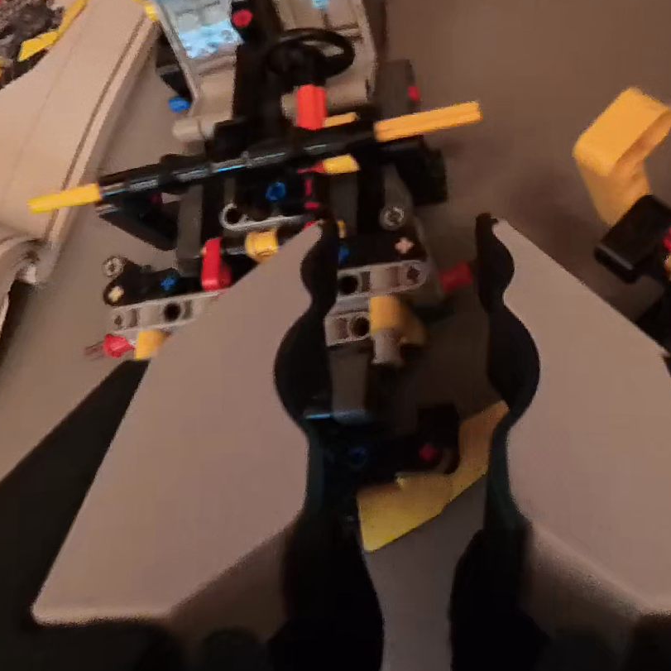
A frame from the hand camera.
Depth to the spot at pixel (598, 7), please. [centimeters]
17.7 centimeters
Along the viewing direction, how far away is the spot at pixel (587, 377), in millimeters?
88 millimeters
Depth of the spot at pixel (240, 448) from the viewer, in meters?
0.083 meters
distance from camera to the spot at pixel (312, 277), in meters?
0.116 meters
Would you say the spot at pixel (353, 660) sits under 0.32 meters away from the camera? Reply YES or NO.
YES
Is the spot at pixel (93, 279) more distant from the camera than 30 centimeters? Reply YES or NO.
NO
